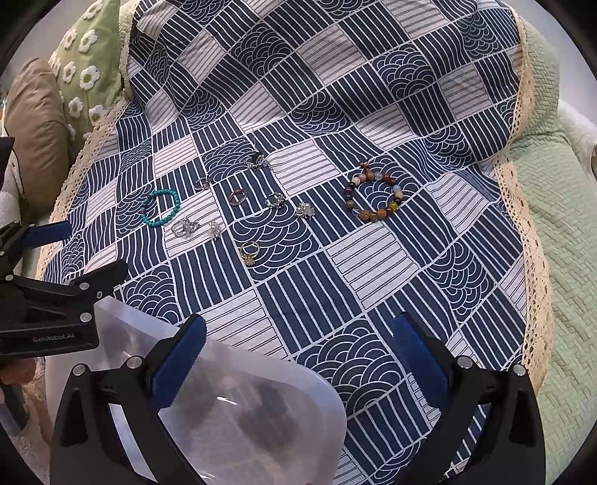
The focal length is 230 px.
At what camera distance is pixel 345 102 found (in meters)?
0.27

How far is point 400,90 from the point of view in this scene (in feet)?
0.75

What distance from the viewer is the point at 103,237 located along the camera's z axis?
9.09 inches

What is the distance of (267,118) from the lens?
1.021 feet

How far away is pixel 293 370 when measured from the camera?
11.2 centimetres

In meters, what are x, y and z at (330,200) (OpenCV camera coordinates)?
(0.036, -0.052, 0.244)

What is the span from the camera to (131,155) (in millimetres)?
311

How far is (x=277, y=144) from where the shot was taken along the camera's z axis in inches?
11.27

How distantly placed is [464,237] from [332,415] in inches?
8.76

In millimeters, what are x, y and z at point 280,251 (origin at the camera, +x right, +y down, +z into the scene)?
(-16, 3, 218)

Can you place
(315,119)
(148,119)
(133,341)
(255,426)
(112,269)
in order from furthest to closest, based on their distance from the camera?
(148,119) → (315,119) → (133,341) → (255,426) → (112,269)

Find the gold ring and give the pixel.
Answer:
(249, 253)

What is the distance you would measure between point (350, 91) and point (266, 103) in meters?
0.13

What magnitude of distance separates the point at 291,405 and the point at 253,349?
2.31 inches

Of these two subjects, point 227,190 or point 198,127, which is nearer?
point 227,190

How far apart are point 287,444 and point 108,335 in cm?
21.7

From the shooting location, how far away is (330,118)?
0.968 ft

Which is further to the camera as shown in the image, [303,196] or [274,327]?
[303,196]
